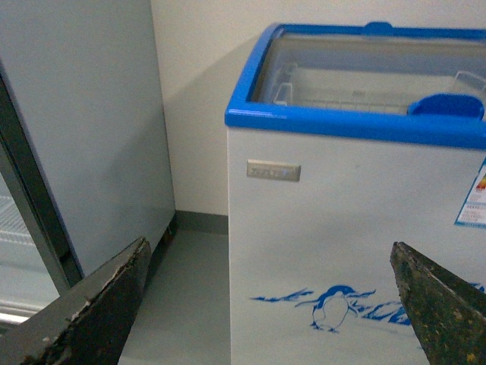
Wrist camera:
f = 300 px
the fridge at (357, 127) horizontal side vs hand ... Right.
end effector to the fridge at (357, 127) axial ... 10 inches.
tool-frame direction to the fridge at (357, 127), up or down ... Down.
